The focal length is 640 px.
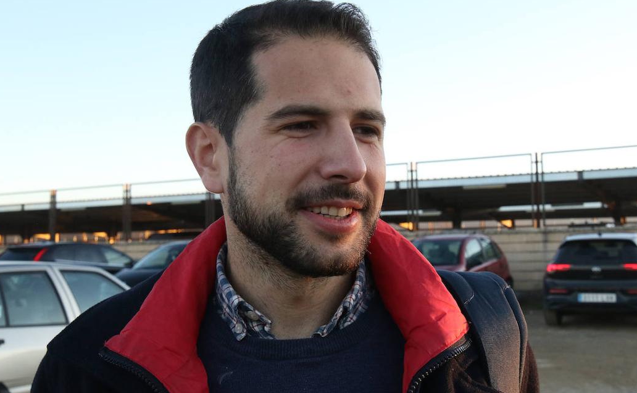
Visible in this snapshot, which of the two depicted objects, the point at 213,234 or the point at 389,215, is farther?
the point at 389,215

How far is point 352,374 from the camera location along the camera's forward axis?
63.1 inches

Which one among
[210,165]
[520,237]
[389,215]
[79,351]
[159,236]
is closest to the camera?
[79,351]

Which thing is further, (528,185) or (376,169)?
(528,185)

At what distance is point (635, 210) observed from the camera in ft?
89.9

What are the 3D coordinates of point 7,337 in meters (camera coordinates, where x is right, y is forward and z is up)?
(-2.27, 4.67, -1.03)

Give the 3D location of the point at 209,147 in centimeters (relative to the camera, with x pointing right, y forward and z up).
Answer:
(-33, 194, 15)

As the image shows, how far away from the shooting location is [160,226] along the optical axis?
29980 millimetres

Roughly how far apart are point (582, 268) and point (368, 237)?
9.80 meters

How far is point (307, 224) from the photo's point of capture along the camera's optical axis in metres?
1.63

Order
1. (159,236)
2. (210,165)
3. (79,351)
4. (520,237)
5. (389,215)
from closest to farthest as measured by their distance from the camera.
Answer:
(79,351) < (210,165) < (520,237) < (389,215) < (159,236)

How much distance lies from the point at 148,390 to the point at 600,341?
925 cm

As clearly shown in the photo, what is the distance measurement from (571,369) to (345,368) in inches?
266

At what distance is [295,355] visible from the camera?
5.29ft

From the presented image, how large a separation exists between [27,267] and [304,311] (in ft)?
13.7

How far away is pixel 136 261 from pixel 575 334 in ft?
36.3

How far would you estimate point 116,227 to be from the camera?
26094mm

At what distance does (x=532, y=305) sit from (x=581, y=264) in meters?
4.58

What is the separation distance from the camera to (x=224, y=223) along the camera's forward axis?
81.6 inches

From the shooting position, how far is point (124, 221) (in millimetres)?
21249

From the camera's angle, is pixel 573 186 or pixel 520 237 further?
pixel 573 186

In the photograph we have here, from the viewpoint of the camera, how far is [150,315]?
1647mm

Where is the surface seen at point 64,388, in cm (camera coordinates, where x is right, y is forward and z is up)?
(-63, 158, -48)
